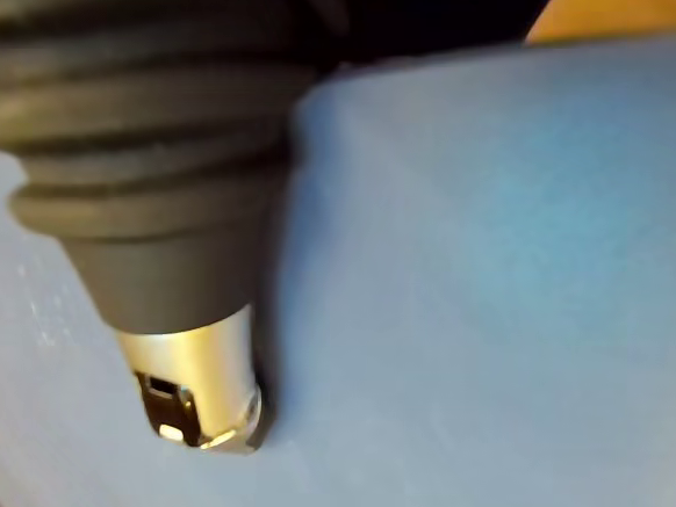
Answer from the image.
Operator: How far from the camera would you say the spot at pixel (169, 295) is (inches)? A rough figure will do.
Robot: I'd say 3 inches.
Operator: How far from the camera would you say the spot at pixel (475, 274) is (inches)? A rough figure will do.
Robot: I'd say 5 inches.
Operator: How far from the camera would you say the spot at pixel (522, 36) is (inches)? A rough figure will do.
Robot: I'd say 4 inches.
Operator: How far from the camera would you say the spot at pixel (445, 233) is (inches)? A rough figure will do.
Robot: I'd say 5 inches.
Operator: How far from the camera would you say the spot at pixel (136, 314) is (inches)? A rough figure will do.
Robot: I'd say 3 inches.
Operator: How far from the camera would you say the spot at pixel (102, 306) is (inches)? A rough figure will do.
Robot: I'd say 3 inches.
